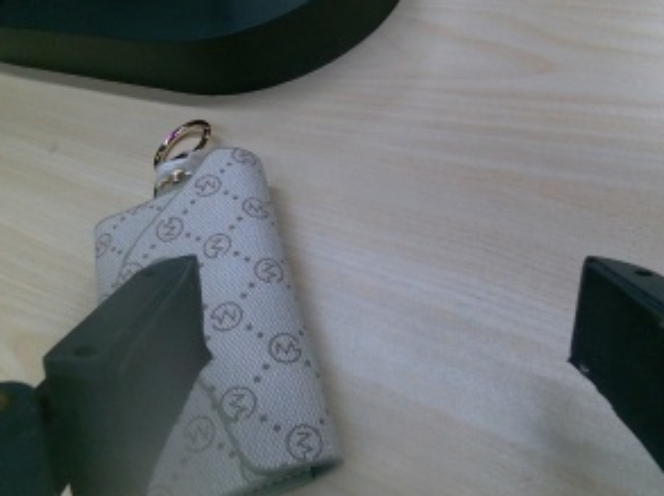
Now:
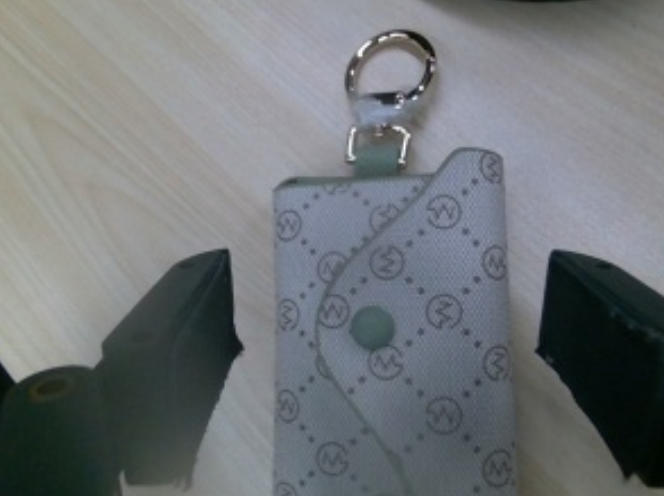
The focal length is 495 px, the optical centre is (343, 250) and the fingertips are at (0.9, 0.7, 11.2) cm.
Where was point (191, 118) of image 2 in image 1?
[41, 228]
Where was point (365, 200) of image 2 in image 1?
[157, 207]
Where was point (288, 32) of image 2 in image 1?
[116, 154]
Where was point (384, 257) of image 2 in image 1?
[166, 226]
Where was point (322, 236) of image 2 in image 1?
[126, 239]
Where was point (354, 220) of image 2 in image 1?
[149, 220]
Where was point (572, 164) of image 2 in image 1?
[321, 159]
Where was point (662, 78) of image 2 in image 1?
[363, 96]
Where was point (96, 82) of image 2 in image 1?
out of view
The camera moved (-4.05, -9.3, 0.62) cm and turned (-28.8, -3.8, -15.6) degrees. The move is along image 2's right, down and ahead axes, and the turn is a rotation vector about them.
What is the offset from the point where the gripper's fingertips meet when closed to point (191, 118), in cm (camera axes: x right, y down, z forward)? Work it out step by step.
In image 1: (41, 228)
Lens distortion: small
Without the rotation = (41, 228) rotated by (28.8, 3.8, 15.6) degrees = (83, -140)
Disparity in y = -140 - 118 = -258 px
Pixels from centre = -140 - 250 = -390 px
Depth = (focal length * move down - pixels from centre * move ahead) / disparity = (495 * (-9.3) - (-390) * 0.62) / (-258) = (-4603.5 - (-241.8)) / (-258) = -4361.7 / (-258) = 16.9 cm
Right of the camera = (x - centre x) * depth / focal length = (191 - 343) * 16.9 / 495 = -5.2 cm
Down from the camera = (y - centre y) * depth / focal length = (118 - 250) * 16.9 / 495 = -4.5 cm
From the fingertips = (right, down, depth) - fingertips = (-5.2, -4.5, 16.9) - (0.9, 0.7, 11.2) = (-6.1, -5.2, 5.7) cm
Between the fingers? no
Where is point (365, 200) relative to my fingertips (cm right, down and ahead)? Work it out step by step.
In image 1: (157, 207)
Lens distortion: small
Without the rotation = (157, 207) rotated by (28.8, 3.8, 15.6) degrees = (217, -132)
Disparity in y = -132 - 200 = -332 px
Pixels from centre = -132 - 250 = -382 px
Depth = (focal length * move down - pixels from centre * move ahead) / disparity = (495 * (-9.3) - (-382) * 0.62) / (-332) = (-4603.5 - (-236.84)) / (-332) = -4366.66 / (-332) = 13.2 cm
Right of the camera = (x - centre x) * depth / focal length = (365 - 343) * 13.2 / 495 = 0.6 cm
Down from the camera = (y - centre y) * depth / focal length = (200 - 250) * 13.2 / 495 = -1.3 cm
From the fingertips = (right, down, depth) - fingertips = (0.6, -1.3, 13.2) - (0.9, 0.7, 11.2) = (-0.3, -2.0, 2.0) cm
Between the fingers? no
